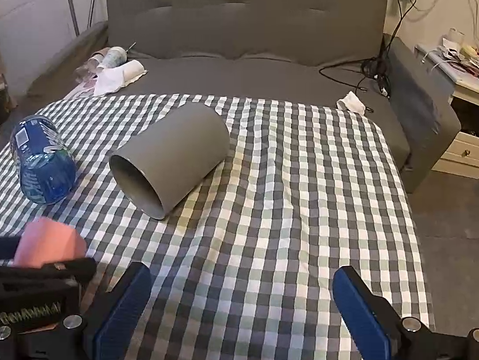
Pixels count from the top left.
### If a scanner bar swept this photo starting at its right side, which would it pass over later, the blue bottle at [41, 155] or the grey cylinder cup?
The blue bottle

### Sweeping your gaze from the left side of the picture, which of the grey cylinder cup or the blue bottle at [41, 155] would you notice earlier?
The blue bottle

